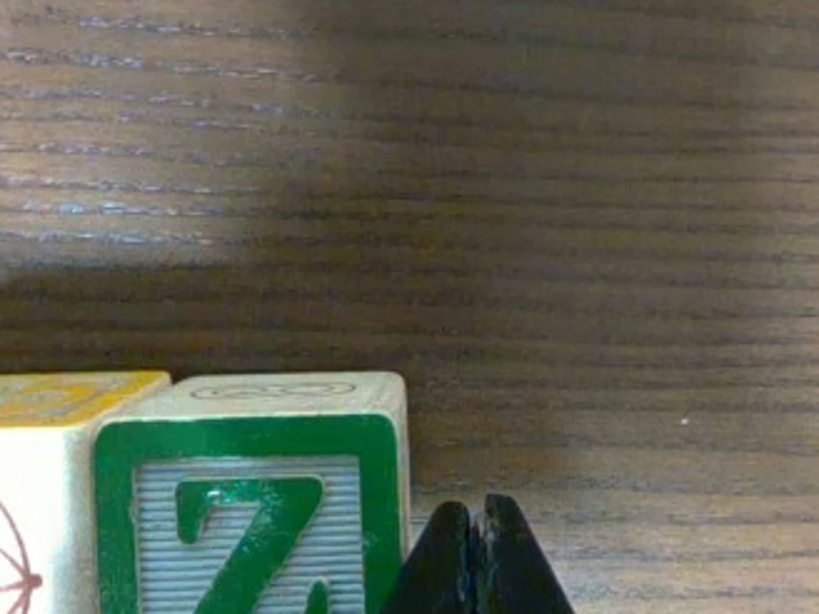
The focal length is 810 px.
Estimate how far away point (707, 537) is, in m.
0.12
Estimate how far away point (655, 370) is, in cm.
11.6
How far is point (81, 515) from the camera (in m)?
0.08
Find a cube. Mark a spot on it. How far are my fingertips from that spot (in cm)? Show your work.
Where the fingertips would meet: pixel (452, 571), depth ≈ 9.5 cm
Cube: pixel (253, 502), depth ≈ 7.9 cm
Ahead = object depth - fingertip depth = 7.9 - 9.5 = -1.6 cm
Right of the fingertips ≈ -2.0 cm
Down from the fingertips ≈ -1.2 cm
Straight-line distance = √(ahead² + right² + down²) = √((-1.6)² + (-2.0)² + (-1.2)²) = 2.8 cm
